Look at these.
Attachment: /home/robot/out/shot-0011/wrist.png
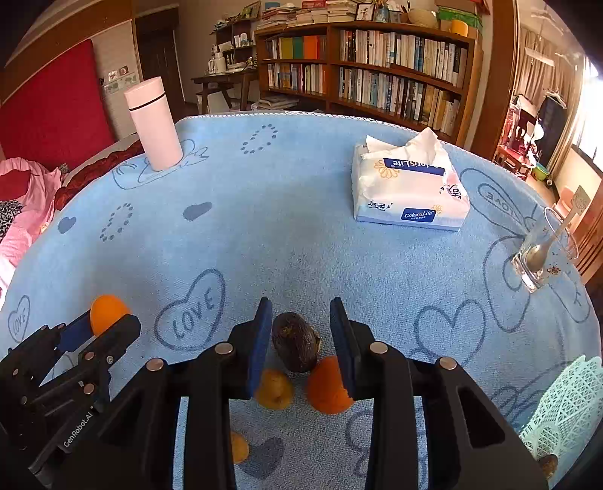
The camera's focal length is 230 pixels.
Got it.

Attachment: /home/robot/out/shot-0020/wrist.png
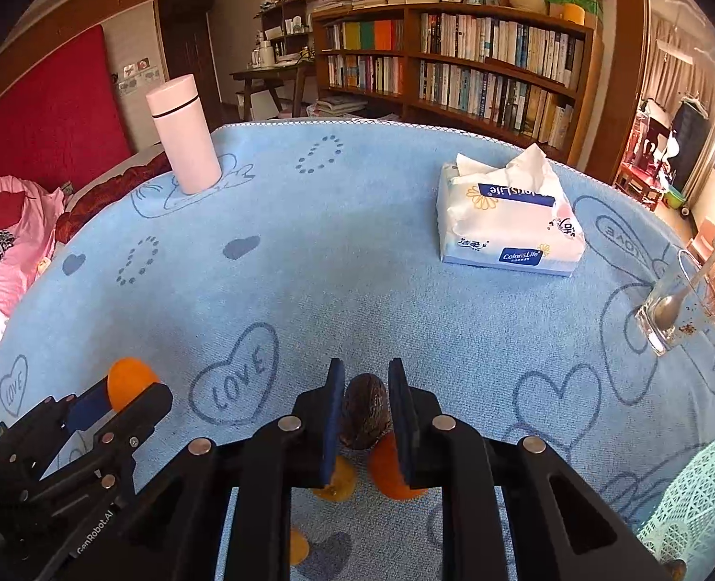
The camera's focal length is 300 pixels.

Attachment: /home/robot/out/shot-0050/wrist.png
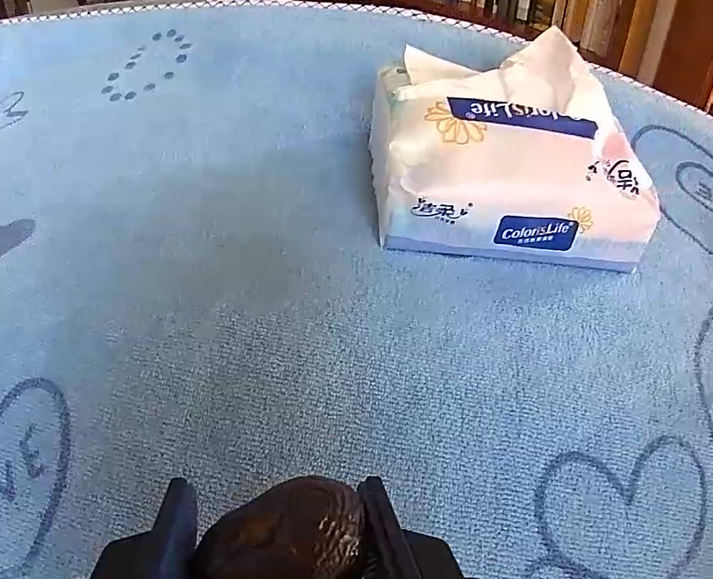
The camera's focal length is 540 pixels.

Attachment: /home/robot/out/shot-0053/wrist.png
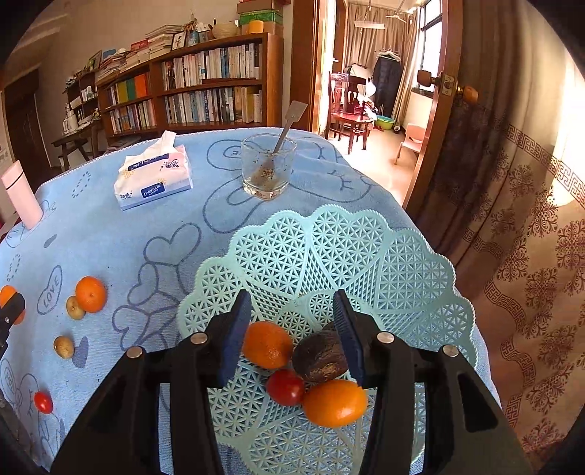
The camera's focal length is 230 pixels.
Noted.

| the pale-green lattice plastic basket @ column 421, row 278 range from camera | 16.8 cm |
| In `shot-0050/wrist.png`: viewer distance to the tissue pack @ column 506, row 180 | 20.8 cm |
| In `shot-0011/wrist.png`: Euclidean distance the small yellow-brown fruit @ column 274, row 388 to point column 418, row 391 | 9.0 cm |
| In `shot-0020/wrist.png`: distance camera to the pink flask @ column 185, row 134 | 27.6 cm |
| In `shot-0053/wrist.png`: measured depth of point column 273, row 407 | 13.1 cm |
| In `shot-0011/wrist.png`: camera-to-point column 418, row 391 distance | 6.0 cm |
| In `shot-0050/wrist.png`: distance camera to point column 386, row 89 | 23.6 cm |
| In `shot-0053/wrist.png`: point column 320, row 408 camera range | 11.1 cm |
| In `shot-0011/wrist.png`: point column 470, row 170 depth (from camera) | 27.0 cm |
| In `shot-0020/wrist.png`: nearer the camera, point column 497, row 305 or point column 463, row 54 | point column 497, row 305 |
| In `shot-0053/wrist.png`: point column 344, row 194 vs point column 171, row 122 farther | point column 171, row 122 |
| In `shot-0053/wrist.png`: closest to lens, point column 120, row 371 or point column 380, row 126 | point column 120, row 371 |
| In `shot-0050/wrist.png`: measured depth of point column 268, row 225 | 23.2 cm |
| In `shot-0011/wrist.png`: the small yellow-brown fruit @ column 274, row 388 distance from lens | 12.1 cm |
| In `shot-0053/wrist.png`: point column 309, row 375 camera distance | 12.5 cm |
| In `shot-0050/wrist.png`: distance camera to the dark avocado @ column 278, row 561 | 9.0 cm |
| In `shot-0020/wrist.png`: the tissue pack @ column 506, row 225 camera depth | 19.9 cm |
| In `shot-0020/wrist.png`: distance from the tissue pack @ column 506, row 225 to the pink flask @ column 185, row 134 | 35.9 cm |
